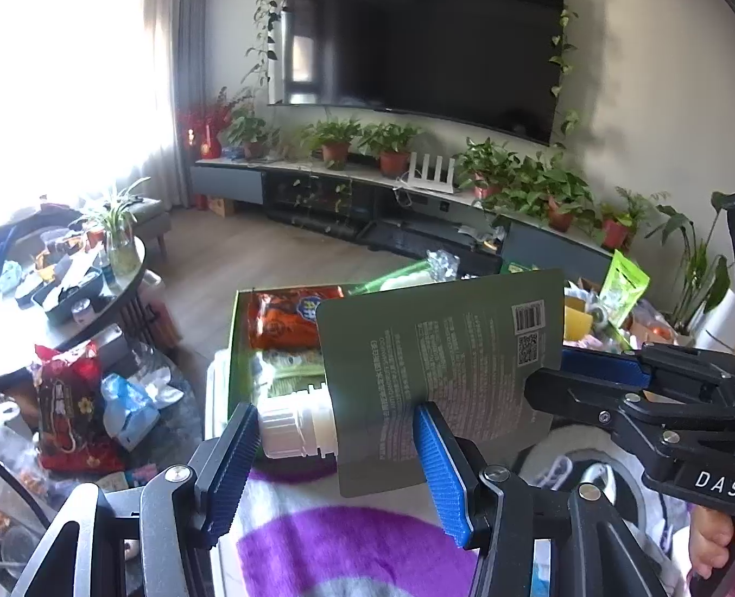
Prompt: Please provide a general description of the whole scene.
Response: The photo shows a cluttered living room with a large dark television on the wall and a row of potted plants on a low cabinet beneath it. In the foreground, black gripper jaws with blue pads are positioned around a dark green pouch with a white screw cap, above a purple and white fabric surface. Packages and assorted household items are piled around the room, and bright light enters from a window on the left.

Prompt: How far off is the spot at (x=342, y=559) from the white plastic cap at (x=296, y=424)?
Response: 19.6cm.

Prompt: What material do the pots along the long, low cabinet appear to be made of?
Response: The reddish-brown pots appear to be made of plastic or terracotta.

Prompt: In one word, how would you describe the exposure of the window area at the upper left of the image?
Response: Overexposed

